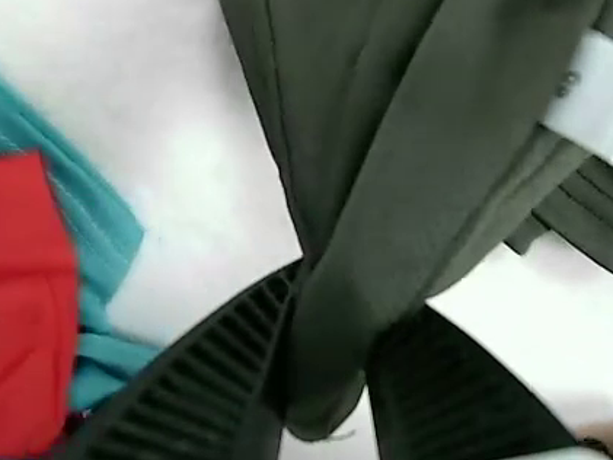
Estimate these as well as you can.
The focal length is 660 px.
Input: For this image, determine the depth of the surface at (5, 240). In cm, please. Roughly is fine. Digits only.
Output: 19
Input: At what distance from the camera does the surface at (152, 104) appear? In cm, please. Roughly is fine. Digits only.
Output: 20
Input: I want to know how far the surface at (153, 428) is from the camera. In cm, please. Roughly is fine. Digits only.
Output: 9
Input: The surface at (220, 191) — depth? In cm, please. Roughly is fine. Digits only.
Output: 21
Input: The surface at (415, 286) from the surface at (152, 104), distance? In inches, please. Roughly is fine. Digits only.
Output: 5
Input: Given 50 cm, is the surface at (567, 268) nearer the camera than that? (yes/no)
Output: Yes.
